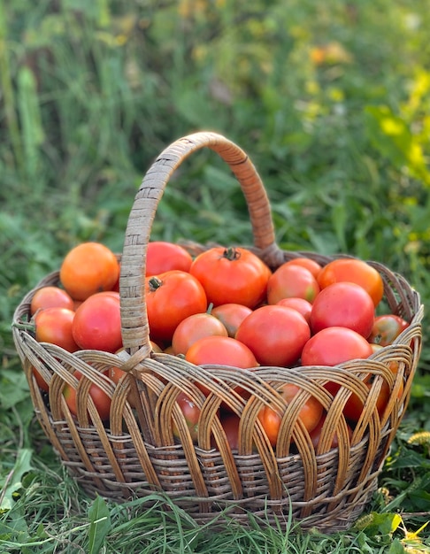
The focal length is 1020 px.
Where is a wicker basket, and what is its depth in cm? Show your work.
Location: (161, 380)
Edge pixels: (16, 327), (384, 451)
Span in the image = √((384 - 16)² + (451 - 327)²) = 388 px
True span ≈ 34.2 cm
Depth = focal length · true span / span in the image = 1020 · 34.2 / 388 = 89.9 cm
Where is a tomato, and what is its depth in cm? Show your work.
Location: (232, 276)
Edge pixels: (192, 263), (266, 287)
Span in the image = √((266 - 192)² + (287 - 263)²) = 78 px
True span ≈ 7.9 cm
Depth = focal length · true span / span in the image = 1020 · 7.9 / 78 = 103.3 cm
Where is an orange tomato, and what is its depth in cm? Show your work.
Location: (353, 276)
Edge pixels: (323, 267), (383, 285)
Span in the image = √((383 - 323)² + (285 - 267)²) = 63 px
True span ≈ 6.3 cm
Depth = focal length · true span / span in the image = 1020 · 6.3 / 63 = 102.0 cm
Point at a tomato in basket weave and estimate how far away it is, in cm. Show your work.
Location: (303, 414)
Edge pixels: (261, 424), (319, 402)
Span in the image = √((319 - 261)² + (424 - 402)²) = 62 px
True span ≈ 5.4 cm
Depth = focal length · true span / span in the image = 1020 · 5.4 / 62 = 88.8 cm
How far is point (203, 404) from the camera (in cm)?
85.9
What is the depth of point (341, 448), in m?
0.882
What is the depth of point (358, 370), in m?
0.871
